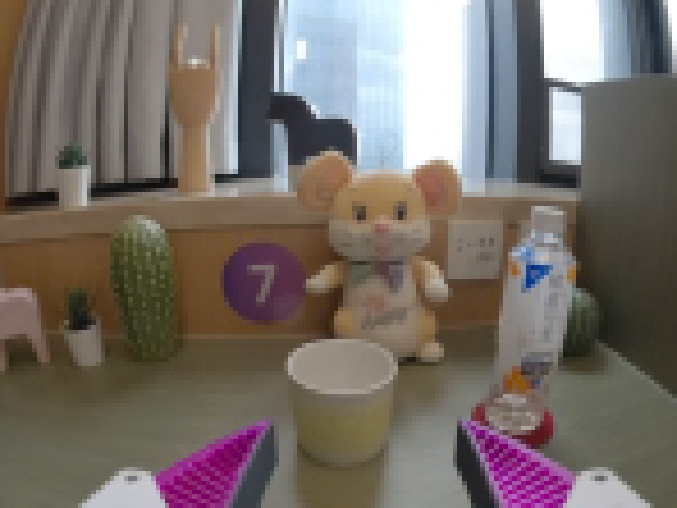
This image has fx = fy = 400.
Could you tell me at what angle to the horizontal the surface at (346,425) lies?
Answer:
about 86 degrees
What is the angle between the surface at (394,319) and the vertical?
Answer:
about 19 degrees
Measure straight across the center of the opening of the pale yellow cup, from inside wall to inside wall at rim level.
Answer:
about 86 mm
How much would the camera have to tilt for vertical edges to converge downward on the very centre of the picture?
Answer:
about 76 degrees
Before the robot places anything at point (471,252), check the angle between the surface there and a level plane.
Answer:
about 89 degrees
